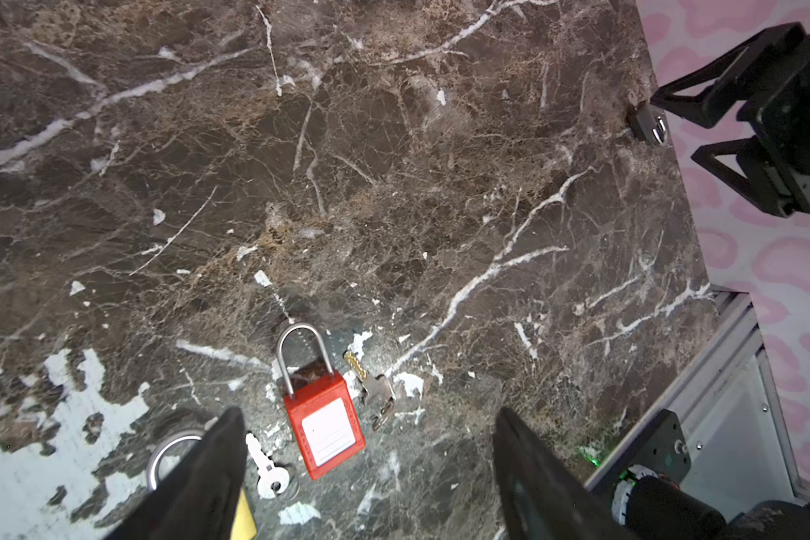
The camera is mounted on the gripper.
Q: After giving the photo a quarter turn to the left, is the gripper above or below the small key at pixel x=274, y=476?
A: Above
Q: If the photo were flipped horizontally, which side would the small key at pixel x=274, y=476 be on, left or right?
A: Right
